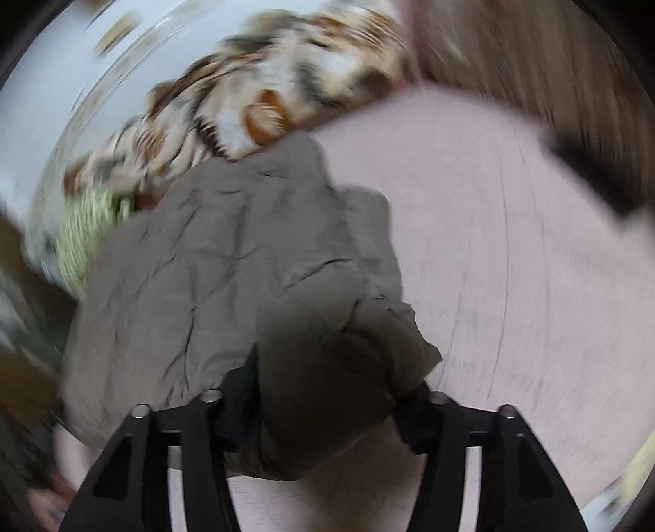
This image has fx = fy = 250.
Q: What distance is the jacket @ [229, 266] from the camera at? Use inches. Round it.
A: Roughly 6 inches.
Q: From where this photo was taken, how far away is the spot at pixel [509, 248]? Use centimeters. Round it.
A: Roughly 16 centimeters.
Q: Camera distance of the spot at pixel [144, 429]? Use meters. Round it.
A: Roughly 0.05 meters.
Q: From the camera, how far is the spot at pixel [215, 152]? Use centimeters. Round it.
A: Roughly 48 centimeters.
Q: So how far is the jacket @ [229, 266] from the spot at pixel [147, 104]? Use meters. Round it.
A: Roughly 0.79 meters.
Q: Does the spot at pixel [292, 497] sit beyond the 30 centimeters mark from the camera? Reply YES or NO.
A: NO.
